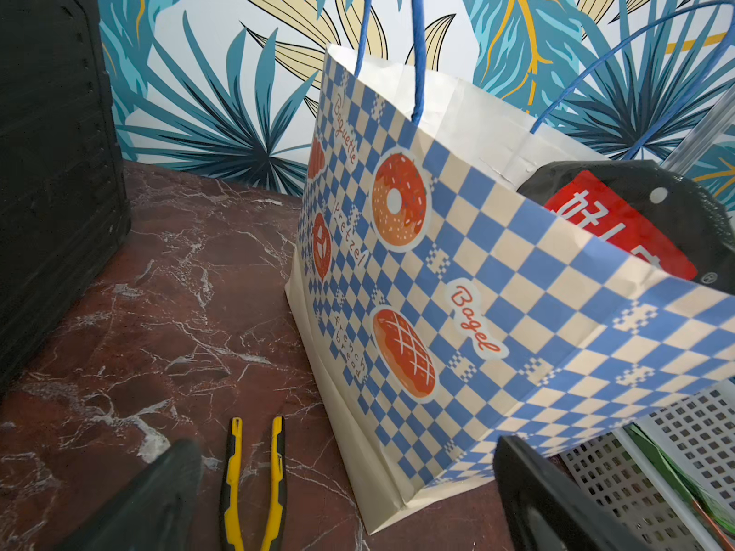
Comparing pixel [271, 418] with pixel [243, 133], the object at greater depth is pixel [243, 133].
From where the picture was taken, pixel [113, 169] is about 12 inches away.
When pixel [421, 248] and pixel [140, 529] are compared by camera distance, the farther is pixel [421, 248].
The extra depth of pixel [188, 150] over pixel [462, 458] is 15 inches.
The distance of pixel [140, 529] from pixel [462, 458] is about 6 inches.
